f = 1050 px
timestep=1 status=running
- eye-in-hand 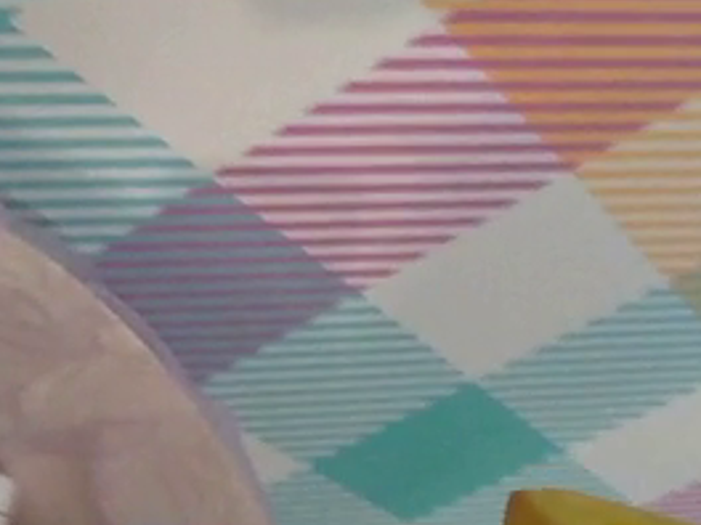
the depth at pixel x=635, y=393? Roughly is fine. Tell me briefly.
Approximately 20 inches.
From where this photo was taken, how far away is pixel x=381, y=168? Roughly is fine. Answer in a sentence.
I'd say 14 inches.
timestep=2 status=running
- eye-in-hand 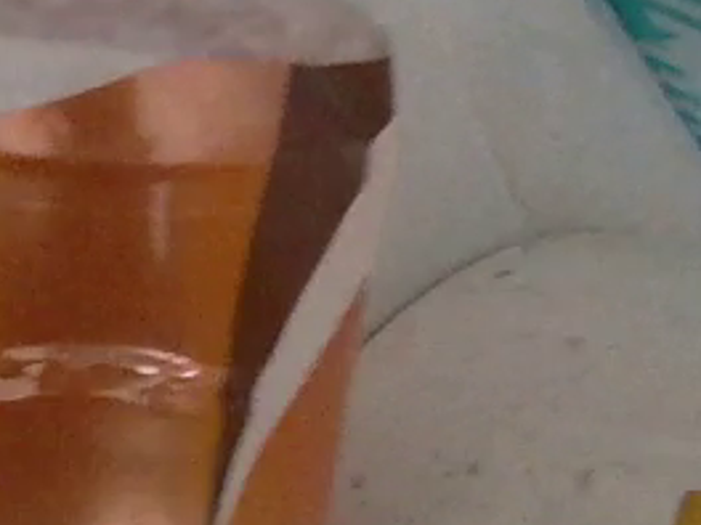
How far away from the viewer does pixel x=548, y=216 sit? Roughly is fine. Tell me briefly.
Somewhere near 9 inches.
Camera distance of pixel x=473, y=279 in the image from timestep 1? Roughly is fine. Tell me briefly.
16 inches from the camera.
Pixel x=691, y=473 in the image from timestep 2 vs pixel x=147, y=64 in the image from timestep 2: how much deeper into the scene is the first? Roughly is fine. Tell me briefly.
Roughly 3 inches.
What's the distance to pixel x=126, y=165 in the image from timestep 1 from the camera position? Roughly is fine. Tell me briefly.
Close to 13 inches.
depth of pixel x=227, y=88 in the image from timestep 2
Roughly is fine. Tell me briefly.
Estimated at 3 inches.
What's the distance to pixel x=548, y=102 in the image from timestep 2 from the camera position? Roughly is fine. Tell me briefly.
9 inches or so.
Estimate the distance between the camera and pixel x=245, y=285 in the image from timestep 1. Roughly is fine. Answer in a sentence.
It's roughly 15 inches from the lens.
